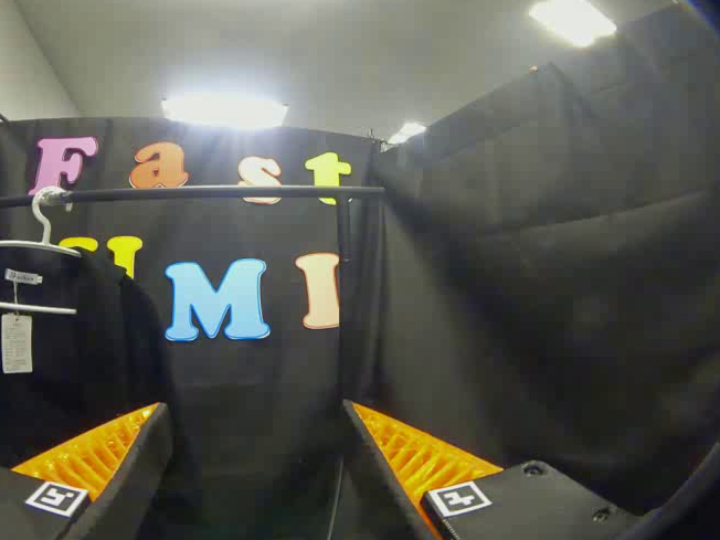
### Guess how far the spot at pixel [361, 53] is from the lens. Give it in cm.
I'd estimate 227.8 cm.

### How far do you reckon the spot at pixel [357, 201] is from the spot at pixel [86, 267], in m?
Close to 1.128 m.

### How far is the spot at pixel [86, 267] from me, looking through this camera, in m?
About 0.380 m from the camera.

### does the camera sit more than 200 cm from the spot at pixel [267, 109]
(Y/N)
Y

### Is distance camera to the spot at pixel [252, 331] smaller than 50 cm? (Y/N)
N

